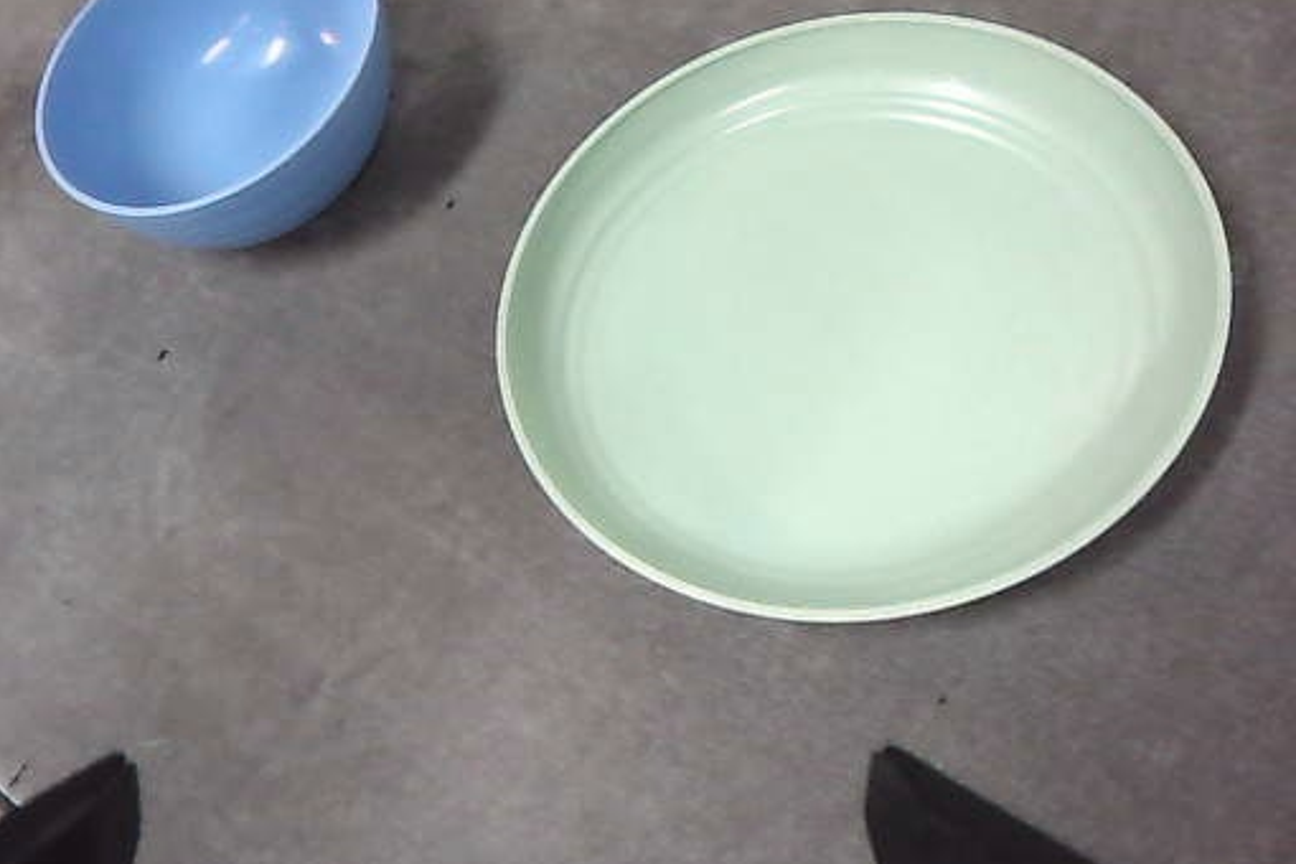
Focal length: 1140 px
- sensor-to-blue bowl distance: 463 mm
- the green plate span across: 198 mm
